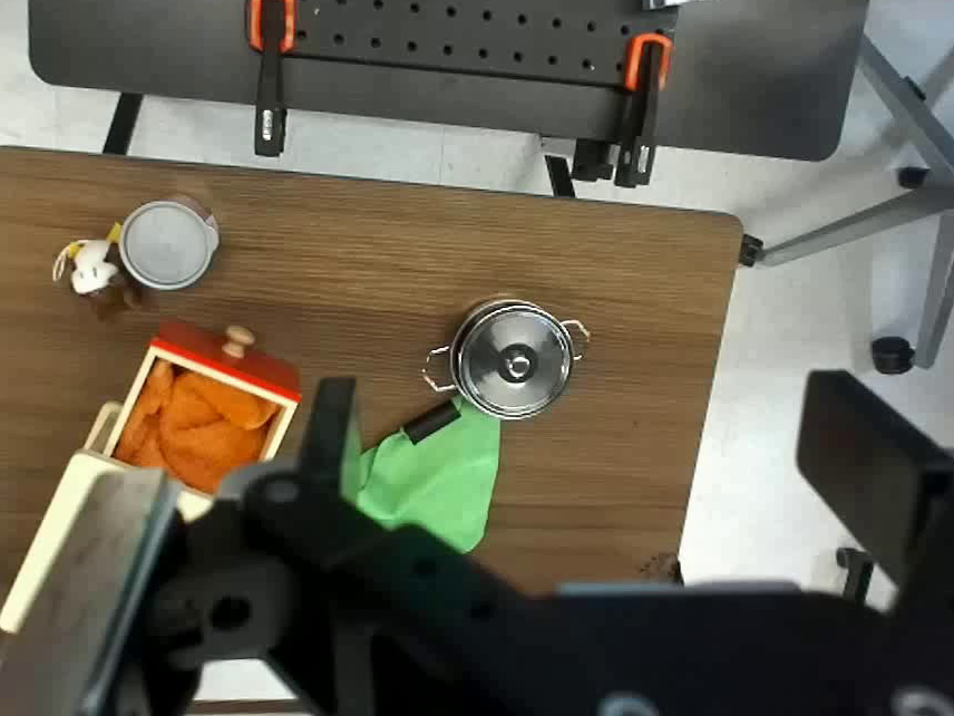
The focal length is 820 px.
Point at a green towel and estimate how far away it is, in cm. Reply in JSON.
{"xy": [427, 480], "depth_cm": 71.4}
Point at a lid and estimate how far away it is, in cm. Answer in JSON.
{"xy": [169, 238], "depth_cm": 60.7}
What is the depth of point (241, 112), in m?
1.32
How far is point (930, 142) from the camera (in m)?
1.24
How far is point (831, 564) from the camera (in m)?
1.69
